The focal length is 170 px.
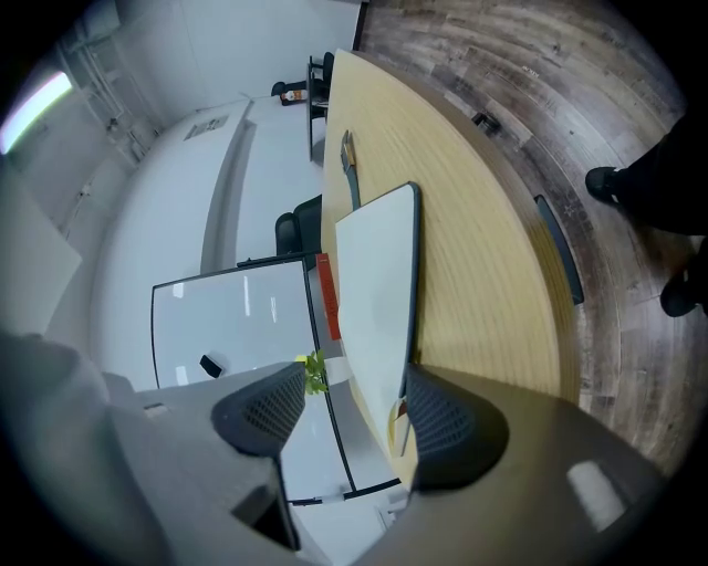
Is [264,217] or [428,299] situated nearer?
[428,299]

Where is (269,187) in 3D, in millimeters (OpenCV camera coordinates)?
(-696, -804, 1201)

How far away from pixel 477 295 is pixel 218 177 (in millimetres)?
1714

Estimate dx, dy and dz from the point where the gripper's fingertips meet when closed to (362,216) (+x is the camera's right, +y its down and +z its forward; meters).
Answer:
(0.015, -0.110, 0.029)

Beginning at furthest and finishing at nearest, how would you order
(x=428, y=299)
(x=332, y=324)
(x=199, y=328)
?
1. (x=199, y=328)
2. (x=332, y=324)
3. (x=428, y=299)

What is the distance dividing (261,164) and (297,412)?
1.868 metres

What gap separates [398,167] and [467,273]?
7.8cm

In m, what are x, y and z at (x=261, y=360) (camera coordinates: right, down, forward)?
(-0.385, 0.325, 0.622)

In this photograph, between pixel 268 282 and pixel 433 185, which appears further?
pixel 268 282

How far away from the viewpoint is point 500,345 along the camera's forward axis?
4.8 cm

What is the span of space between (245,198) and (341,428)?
1.799 meters

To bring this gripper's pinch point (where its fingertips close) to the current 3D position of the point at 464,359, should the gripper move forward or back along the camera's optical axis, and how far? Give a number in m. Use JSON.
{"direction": "back", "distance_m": 0.031}

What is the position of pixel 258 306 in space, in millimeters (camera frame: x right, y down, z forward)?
(-418, 101, 681)

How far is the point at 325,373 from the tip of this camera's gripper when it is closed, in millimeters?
342

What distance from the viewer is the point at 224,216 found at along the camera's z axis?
108.0cm

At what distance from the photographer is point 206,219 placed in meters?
0.894

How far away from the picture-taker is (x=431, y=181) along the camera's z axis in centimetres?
7.0

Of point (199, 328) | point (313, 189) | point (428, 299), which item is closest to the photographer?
point (428, 299)

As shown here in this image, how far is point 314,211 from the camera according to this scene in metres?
1.053

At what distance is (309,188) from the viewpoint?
1249mm

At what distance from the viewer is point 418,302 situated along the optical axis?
0.323ft

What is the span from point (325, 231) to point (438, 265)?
1.444 ft

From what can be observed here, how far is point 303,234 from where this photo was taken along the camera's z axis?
3.352 feet

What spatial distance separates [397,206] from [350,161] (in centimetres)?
7.9

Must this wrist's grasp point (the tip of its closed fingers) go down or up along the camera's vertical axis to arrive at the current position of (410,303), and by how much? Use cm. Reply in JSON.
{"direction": "up", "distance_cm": 4.1}

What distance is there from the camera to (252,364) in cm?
61.1

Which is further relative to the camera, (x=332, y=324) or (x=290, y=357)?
(x=290, y=357)
